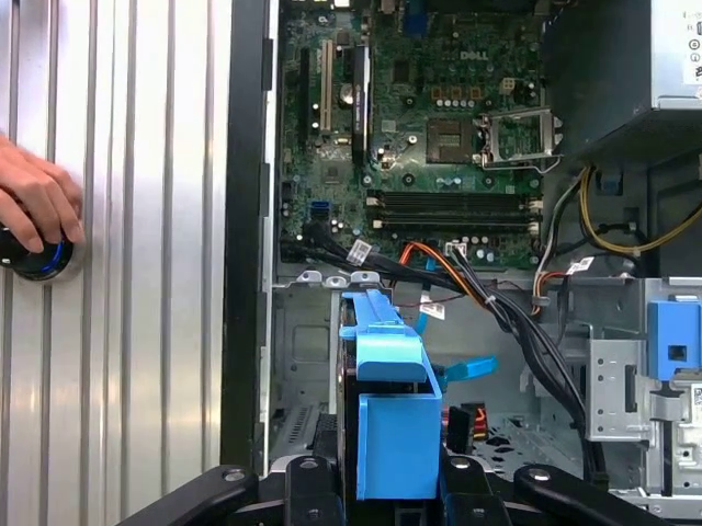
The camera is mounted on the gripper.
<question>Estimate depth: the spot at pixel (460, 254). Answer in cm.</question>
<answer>~37.0 cm</answer>
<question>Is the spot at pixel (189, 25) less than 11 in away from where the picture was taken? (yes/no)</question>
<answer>no</answer>
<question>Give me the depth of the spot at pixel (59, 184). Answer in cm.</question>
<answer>~40.8 cm</answer>
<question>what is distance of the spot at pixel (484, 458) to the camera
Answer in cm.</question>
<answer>~33.4 cm</answer>
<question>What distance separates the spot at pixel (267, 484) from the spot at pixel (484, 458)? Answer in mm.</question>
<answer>~272 mm</answer>
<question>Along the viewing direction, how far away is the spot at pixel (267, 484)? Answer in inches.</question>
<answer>~4.4 in</answer>
